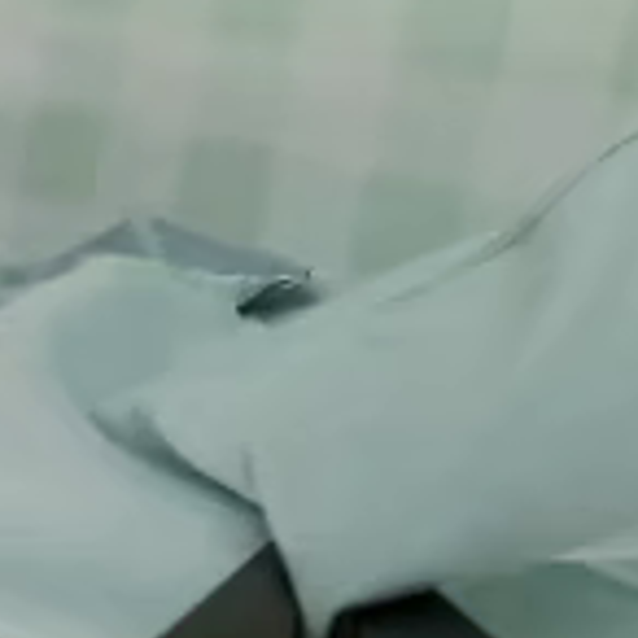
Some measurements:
### Let me know the depth of the spot at pixel (x=530, y=128). Tell me briefly.
The spot at pixel (x=530, y=128) sits 34.8 cm from the camera.

### So how far is the spot at pixel (x=495, y=107) from the spot at pixel (x=404, y=600)? Answer in a sentence.
From the spot at pixel (x=495, y=107) to the spot at pixel (x=404, y=600) it is 23.8 cm.

### Distance from camera to the spot at pixel (x=526, y=133) minus distance to the spot at pixel (x=404, y=600): what is it? Answer in a sentence.
The depth of the spot at pixel (x=526, y=133) exceeds that of the spot at pixel (x=404, y=600) by 19.6 cm.

### Does the spot at pixel (x=495, y=107) fall at a range of less than 30 cm from the camera?
No

